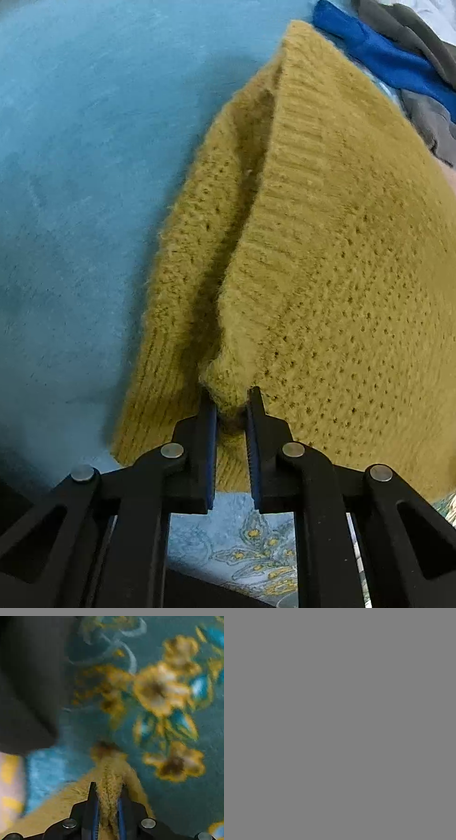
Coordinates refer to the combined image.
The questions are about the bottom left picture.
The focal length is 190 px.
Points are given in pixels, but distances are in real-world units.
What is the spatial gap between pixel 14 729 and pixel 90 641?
0.15 meters

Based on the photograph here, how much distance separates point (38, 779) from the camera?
186 millimetres

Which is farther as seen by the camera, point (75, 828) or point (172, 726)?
point (172, 726)

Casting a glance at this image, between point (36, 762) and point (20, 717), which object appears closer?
point (20, 717)

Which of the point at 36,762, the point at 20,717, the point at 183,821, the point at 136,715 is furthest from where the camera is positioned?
the point at 36,762

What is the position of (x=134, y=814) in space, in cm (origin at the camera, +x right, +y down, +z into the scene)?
(1.1, 4.3, 8.6)

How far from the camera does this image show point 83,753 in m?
0.16

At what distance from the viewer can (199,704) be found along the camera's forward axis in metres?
0.12

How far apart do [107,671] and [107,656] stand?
0.02 meters

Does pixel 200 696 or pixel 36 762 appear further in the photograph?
pixel 36 762

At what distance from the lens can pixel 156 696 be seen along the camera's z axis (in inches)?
5.54

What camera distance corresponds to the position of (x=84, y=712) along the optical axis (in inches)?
6.74

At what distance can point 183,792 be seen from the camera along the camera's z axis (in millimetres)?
120

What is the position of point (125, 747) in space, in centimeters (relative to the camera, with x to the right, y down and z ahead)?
(1.1, 1.5, 14.6)

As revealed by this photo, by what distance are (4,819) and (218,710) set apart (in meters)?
0.27

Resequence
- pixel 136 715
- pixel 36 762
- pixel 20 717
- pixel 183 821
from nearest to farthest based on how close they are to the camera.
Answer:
pixel 20 717, pixel 183 821, pixel 136 715, pixel 36 762

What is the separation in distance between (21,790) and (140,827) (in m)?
0.17

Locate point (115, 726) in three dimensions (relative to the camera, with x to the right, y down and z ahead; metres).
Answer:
(0.003, -0.001, 0.154)

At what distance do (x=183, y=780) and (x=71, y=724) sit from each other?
0.11 metres

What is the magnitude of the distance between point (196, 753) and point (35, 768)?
0.16m

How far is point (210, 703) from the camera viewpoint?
120 mm

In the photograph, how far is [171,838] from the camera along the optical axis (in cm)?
6.6

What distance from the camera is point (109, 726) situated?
0.16 meters
